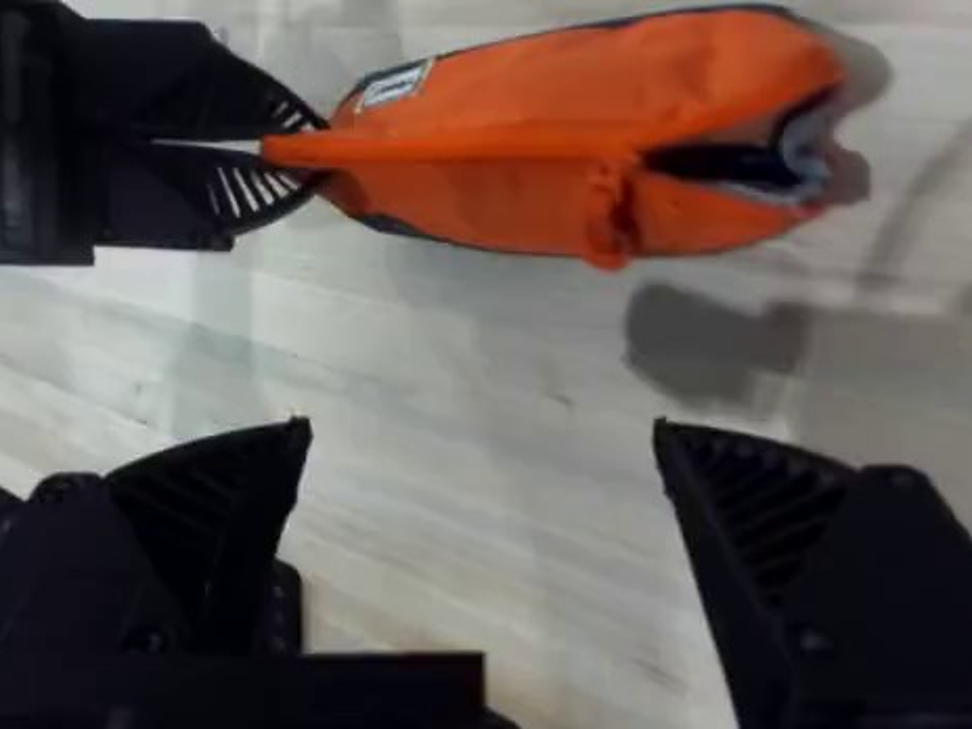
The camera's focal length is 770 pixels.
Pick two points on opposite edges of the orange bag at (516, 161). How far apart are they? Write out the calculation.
Actual size: about 19.8 cm
Endpoints: (324, 194), (822, 109)
Size in the image = sqrt((822 - 324)^2 + (194 - 109)^2) = 505 px
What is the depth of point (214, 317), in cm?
49.5
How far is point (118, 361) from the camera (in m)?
0.57
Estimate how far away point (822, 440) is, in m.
0.30
